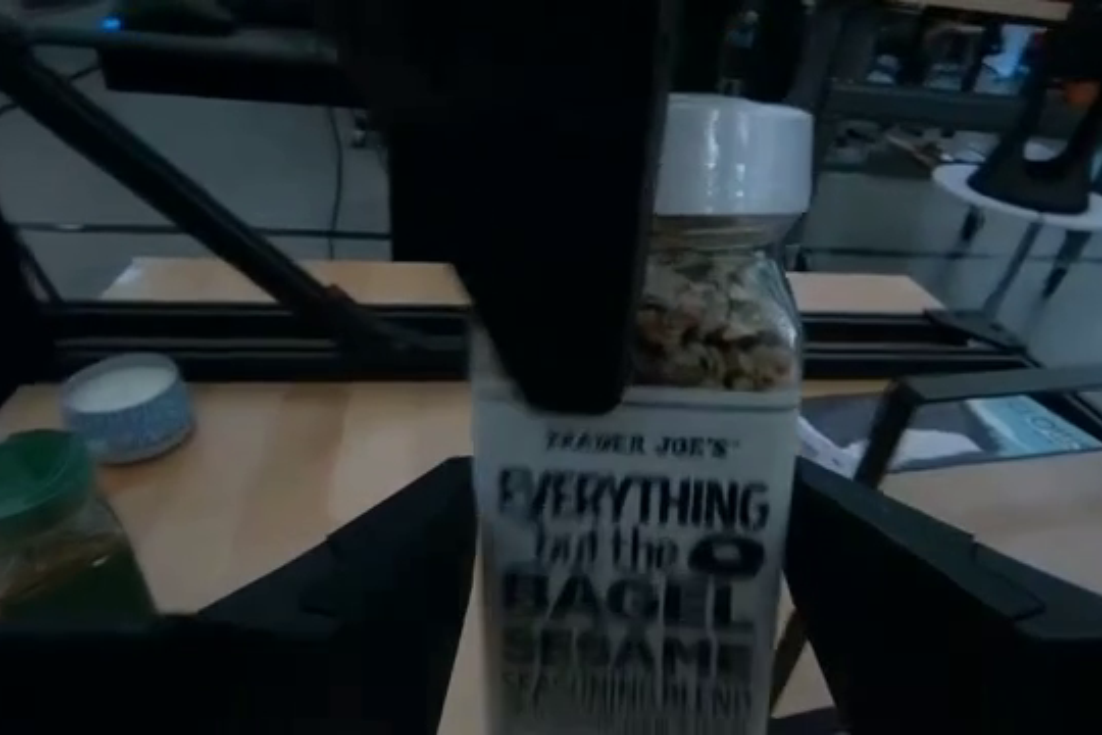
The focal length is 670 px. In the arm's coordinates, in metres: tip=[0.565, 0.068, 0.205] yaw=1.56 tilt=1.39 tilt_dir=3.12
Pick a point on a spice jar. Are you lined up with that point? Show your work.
Spice jar: pixel (641, 491)
Spot straight below the gripper: below the image
Gap right in the image ≈ -0.001 m
Gap up in the image ≈ -0.019 m, after correcting for the viewing angle (in raw pixels, the point is above the landing spot)
Image right, in the arm's axes = (cos(yaw), sin(yaw)) = (cos(1.56), sin(1.56)) = (0.011, 1.000)
Image up, in the arm's axes = (-sin(yaw), cos(yaw)) = (-1.000, 0.011)
Move = gap right * image right + gap up * image up = -0.001 * (0.011, 1.000) + (-0.019) * (-1.000, 0.011) = (0.019, -0.001) m
New position = tip + move = (0.565, 0.068) + (0.019, -0.001) = (0.584, 0.067) m
Length of the move = sqrt(0.019^2 + (-0.001)^2) = 0.019 m
Lined up (within 0.02 m)? 0.019 < 0.02, so yes
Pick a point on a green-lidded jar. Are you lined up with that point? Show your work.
Green-lidded jar: pixel (27, 519)
Spot straight below the gripper: below the image
Gap right in the image ≈ -0.177 m
Gap up in the image ≈ 0.072 m
Image right, in the arm's axes = (cos(yaw), sin(yaw)) = (cos(1.56), sin(1.56)) = (0.011, 1.000)
Image up, in the arm's axes = (-sin(yaw), cos(yaw)) = (-1.000, 0.011)
Move = gap right * image right + gap up * image up = -0.177 * (0.011, 1.000) + 0.072 * (-1.000, 0.011) = (-0.074, -0.176) m
New position = tip + move = (0.565, 0.068) + (-0.074, -0.176) = (0.491, -0.108) m
Length of the move = sqrt((-0.074)^2 + (-0.176)^2) = 0.191 m
Lined up (within 0.02 m)? 0.191 >= 0.02, so no
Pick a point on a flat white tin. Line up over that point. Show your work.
Flat white tin: pixel (125, 401)
Spot straight below the gripper: below the image
Gap right in the image ≈ -0.240 m
Gap up in the image ≈ 0.216 m
Image right, in the arm's axes = (cos(yaw), sin(yaw)) = (cos(1.56), sin(1.56)) = (0.011, 1.000)
Image up, in the arm's axes = (-sin(yaw), cos(yaw)) = (-1.000, 0.011)
Move = gap right * image right + gap up * image up = -0.240 * (0.011, 1.000) + 0.216 * (-1.000, 0.011) = (-0.219, -0.238) m
New position = tip + move = (0.565, 0.068) + (-0.219, -0.238) = (0.346, -0.170) m
Length of the move = sqrt((-0.219)^2 + (-0.238)^2) = 0.323 m
Lined up to begin with (within 0.02 m)? 0.323 >= 0.02, so no
